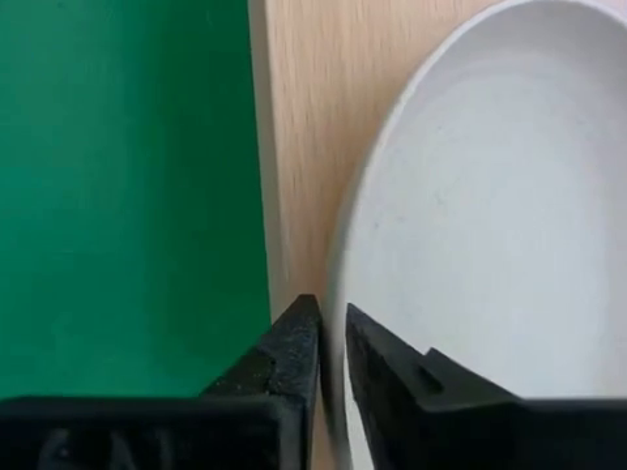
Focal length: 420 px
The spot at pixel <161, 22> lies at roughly 23.6 cm from the camera.
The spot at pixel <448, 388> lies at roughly 6.2 cm from the camera.
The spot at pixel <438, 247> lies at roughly 13.5 cm from the camera.
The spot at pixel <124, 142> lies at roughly 22.5 cm from the camera.
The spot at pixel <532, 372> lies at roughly 16.1 cm from the camera.
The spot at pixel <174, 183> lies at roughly 23.9 cm from the camera.
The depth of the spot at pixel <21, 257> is 19.8 cm.
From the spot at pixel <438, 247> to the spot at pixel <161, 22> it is 20.4 cm.
